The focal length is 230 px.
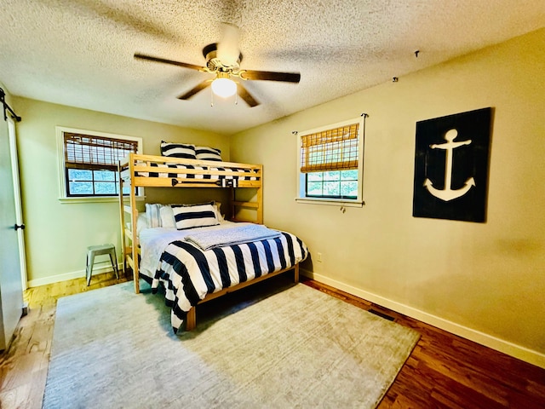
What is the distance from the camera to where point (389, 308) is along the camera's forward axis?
95.2 inches

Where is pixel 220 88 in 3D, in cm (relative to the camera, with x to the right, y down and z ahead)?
(-40, -88, 173)

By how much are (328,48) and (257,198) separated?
2.51 metres

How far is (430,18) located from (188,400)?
2.82 m

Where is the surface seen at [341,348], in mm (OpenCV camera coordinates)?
(546, 1150, 1814)

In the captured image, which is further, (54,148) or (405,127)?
(54,148)

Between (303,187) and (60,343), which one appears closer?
(60,343)

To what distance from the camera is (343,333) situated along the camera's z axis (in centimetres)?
200

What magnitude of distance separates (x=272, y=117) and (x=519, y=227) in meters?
2.97

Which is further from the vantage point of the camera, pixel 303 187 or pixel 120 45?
pixel 303 187

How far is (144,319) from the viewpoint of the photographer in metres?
2.18

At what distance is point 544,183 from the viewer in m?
1.58

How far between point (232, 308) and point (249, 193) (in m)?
2.22

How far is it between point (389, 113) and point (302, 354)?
7.84 ft

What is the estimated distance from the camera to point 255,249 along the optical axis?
2484 mm

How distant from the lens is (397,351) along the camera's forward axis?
179 centimetres

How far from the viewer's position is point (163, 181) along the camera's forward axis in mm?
2896

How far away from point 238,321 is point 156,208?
85.0 inches

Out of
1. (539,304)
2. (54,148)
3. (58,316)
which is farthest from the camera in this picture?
(54,148)

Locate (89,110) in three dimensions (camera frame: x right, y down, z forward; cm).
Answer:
(-256, -132, 319)

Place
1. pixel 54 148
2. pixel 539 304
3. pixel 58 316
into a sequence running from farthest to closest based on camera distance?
pixel 54 148
pixel 58 316
pixel 539 304

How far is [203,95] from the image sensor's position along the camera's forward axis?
105 inches

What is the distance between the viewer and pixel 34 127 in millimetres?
2844
